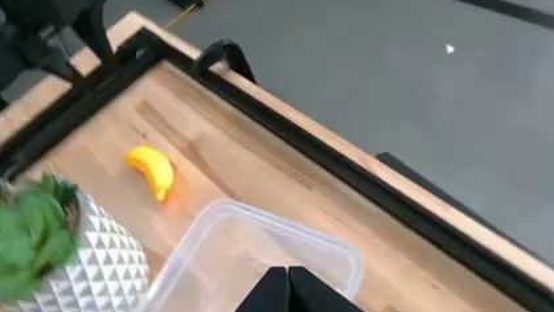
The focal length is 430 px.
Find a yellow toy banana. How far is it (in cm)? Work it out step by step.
Location: (151, 171)
Edge pixels: (136, 147), (173, 192)
Span in pixels = √((173 − 136)² + (192 − 147)²) = 58 px
Physical span ≈ 7.8 cm
Depth = focal length × physical span ÷ span in pixels = 430 × 7.8 ÷ 58 = 57.8 cm
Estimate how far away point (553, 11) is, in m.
1.62
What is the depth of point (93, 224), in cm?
38.8
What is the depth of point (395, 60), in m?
1.73
